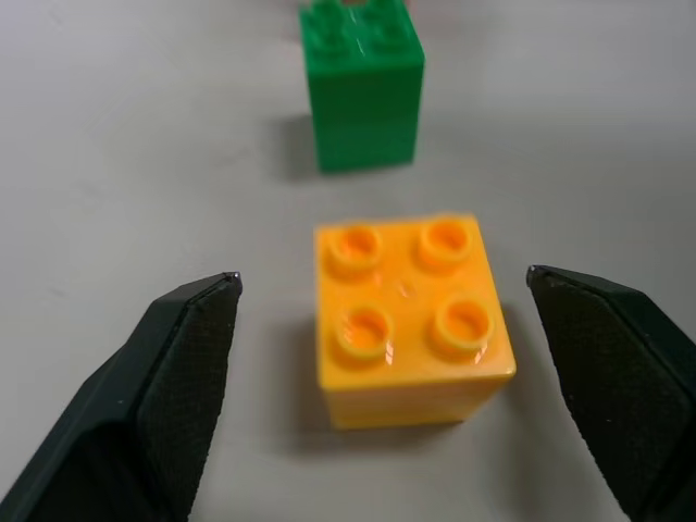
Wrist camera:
| closer to viewer the yellow-orange cube near (412, 320) vs the surface at (308, 42) | The yellow-orange cube near (412, 320) |
| 3D dist the surface at (574, 427) to the surface at (363, 77) | 0.09 meters |
| nearest to cam (the surface at (202, 326)|the surface at (388, 91)) | The surface at (202, 326) |
